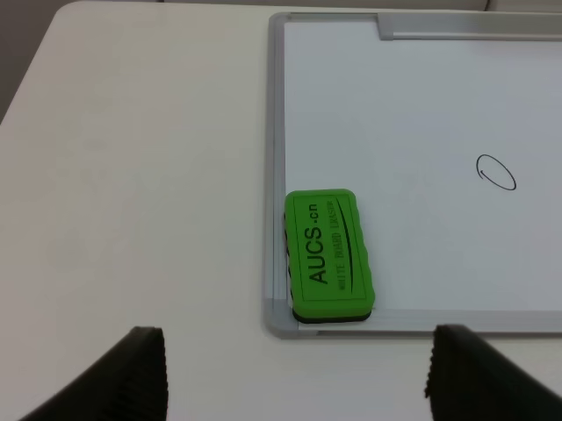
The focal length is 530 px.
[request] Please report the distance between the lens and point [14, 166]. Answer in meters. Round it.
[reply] 0.48
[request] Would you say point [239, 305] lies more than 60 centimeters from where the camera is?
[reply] no
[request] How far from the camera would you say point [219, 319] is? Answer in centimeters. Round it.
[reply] 40
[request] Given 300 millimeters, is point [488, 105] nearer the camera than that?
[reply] no
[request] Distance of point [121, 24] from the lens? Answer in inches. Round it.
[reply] 24
